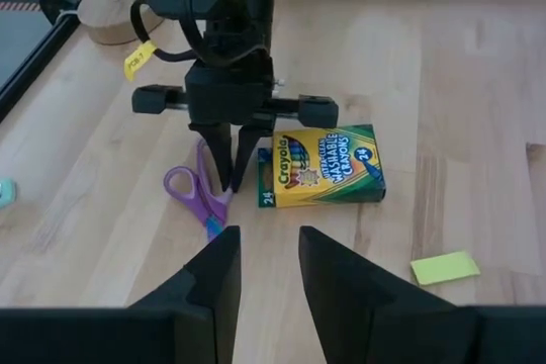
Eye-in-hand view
Ignoring left-right and up-down, how far ahead of the fingers along the gripper's pointing direction is the scissors located at (193, 192), in centimeters? No need to be exact. Answer in JSON.
=> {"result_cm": 22}
How far forward of the tool tip is the crayon box located at (322, 168), along the tool axis, in centimeters? No need to be exact. Answer in JSON.
=> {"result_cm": 19}
The scissors located at (193, 192) are to the right of the end effector, true? Answer in JSON.
=> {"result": false}
Measure the sideways offset of the crayon box located at (322, 168) from the jaws. [centimeters] No need to be exact. Answer in JSON. Positive means left.
=> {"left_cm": -6}
